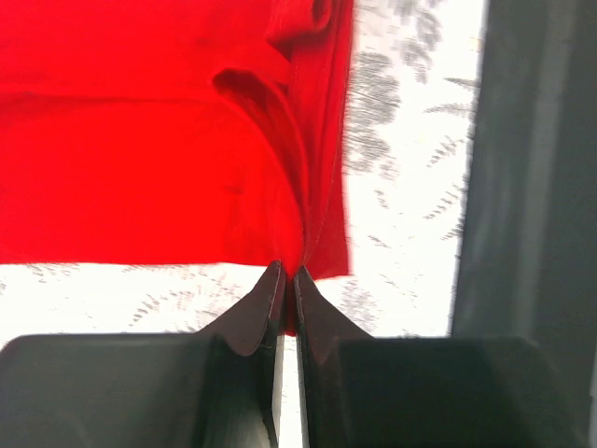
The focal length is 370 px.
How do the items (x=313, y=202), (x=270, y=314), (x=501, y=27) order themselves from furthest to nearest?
(x=501, y=27) → (x=313, y=202) → (x=270, y=314)

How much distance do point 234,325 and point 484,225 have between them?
236 millimetres

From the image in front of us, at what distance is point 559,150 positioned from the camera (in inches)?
10.30

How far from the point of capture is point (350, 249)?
25.3cm

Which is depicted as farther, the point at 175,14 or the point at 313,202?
the point at 175,14

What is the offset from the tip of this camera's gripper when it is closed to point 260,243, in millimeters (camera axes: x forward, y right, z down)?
(88, -18, -8)

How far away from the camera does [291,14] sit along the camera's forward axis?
5.98 inches

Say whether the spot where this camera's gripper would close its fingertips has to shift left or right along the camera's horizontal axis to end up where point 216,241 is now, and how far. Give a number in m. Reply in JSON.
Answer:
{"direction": "left", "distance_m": 0.047}

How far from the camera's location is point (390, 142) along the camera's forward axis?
0.812 ft

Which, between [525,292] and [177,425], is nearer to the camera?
[177,425]

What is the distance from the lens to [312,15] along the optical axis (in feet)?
0.498

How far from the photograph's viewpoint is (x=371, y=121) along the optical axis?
0.803 feet

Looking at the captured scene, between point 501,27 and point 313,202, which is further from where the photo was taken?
point 501,27

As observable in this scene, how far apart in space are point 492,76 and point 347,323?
0.796ft

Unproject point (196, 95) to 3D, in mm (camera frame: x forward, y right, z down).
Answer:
(224, -58, -81)

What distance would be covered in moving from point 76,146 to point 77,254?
0.068 metres

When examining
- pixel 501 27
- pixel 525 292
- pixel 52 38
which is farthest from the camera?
pixel 525 292

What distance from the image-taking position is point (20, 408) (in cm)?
2.9

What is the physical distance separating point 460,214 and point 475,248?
0.028 metres

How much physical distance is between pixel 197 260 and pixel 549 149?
261 millimetres

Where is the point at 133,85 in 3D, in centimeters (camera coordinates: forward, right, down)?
(22.0, -9.6, -8.6)

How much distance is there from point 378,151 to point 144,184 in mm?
154

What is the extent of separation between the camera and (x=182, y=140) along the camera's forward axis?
227mm

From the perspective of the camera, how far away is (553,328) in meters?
0.278

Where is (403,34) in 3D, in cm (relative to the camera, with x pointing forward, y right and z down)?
(24.0, 7.4, -12.8)

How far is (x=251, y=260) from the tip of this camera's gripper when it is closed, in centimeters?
9.6

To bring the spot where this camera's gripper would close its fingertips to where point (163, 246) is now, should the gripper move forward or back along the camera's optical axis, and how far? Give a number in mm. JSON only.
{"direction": "forward", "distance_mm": 87}
